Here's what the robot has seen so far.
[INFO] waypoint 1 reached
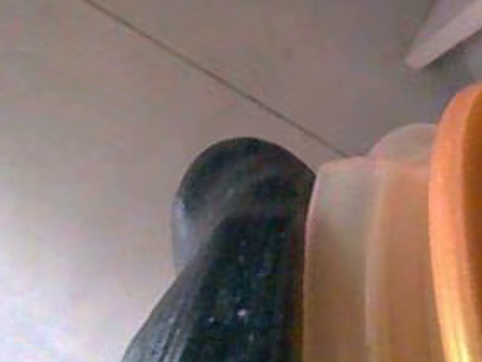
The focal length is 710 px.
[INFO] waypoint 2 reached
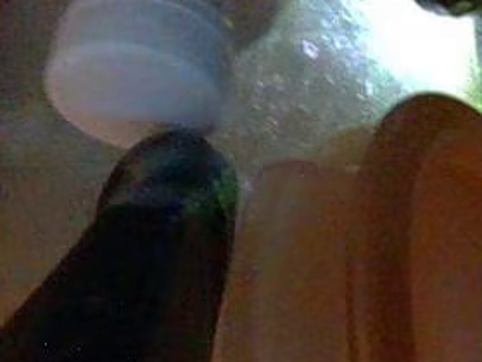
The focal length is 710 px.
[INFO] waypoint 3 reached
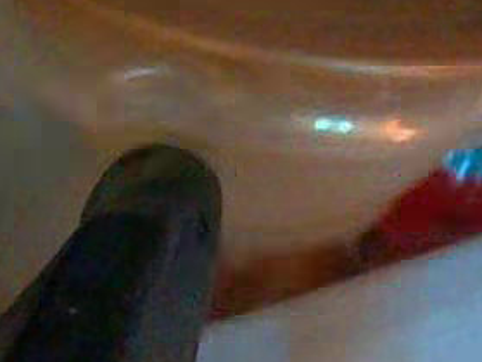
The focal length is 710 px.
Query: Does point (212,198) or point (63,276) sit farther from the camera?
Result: Point (212,198)
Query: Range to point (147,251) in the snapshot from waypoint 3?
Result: 75 mm
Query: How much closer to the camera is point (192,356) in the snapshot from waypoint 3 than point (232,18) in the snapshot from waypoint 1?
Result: 593 mm
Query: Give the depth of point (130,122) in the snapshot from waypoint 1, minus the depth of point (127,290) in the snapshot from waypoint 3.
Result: 613 mm
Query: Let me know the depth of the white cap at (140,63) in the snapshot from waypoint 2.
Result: 105 mm
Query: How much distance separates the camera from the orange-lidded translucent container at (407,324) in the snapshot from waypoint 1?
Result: 74 mm
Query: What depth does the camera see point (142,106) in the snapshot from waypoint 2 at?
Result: 108 mm
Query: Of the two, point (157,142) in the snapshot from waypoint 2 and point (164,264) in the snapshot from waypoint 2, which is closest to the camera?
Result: Point (164,264) in the snapshot from waypoint 2
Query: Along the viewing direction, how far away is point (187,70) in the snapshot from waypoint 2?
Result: 107 mm
